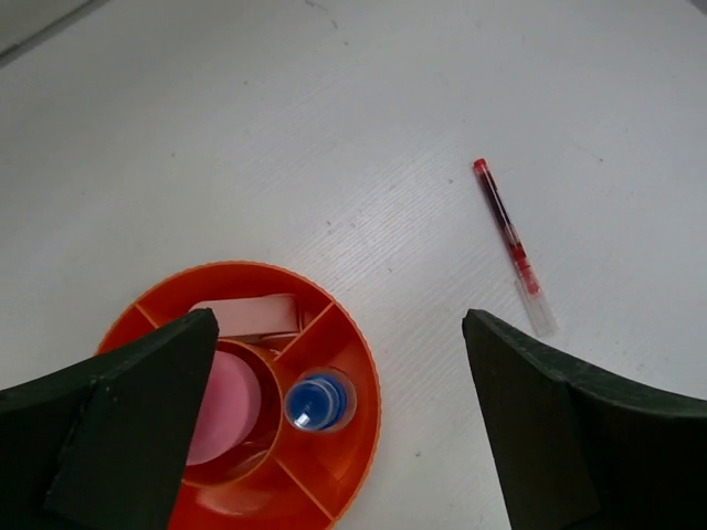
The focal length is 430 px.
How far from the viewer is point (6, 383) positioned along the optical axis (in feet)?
0.992

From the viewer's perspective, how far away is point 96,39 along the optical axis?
371 mm

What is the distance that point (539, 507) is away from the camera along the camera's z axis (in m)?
0.091

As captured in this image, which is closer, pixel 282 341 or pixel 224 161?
pixel 282 341

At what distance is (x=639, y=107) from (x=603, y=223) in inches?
4.40

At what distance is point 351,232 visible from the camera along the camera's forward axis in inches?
12.97

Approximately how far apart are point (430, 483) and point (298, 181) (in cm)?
23.8

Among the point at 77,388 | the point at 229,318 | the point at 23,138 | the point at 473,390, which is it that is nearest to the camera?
the point at 77,388

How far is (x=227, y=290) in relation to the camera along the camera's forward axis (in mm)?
248

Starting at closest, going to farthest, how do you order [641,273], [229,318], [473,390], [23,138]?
[229,318], [473,390], [641,273], [23,138]

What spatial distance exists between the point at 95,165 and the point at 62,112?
5.9 cm

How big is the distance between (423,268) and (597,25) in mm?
273

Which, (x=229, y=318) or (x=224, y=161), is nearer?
(x=229, y=318)

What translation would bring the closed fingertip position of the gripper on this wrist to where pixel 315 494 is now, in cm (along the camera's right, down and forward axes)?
(-1.4, 8.9, 5.3)

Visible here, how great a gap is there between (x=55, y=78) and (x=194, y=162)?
5.82 inches

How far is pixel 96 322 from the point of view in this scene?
1.026 ft

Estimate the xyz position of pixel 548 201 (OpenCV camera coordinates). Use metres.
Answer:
(0.150, -0.055, 0.335)

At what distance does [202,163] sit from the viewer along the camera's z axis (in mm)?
343

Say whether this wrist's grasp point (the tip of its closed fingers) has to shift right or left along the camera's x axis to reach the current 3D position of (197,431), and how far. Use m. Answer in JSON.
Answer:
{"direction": "left", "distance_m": 0.051}

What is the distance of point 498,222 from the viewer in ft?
1.084

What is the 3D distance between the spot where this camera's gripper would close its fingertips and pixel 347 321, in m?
0.076

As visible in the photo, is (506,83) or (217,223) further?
(506,83)

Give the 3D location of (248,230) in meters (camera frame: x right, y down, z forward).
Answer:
(-0.083, -0.031, 0.330)

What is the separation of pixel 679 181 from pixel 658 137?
41 mm

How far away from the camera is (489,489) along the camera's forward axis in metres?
0.287

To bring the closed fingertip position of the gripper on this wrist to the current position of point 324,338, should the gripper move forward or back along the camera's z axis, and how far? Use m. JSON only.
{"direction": "forward", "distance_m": 0.086}

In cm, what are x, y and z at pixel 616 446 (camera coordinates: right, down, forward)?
(3.8, 2.6, 6.3)
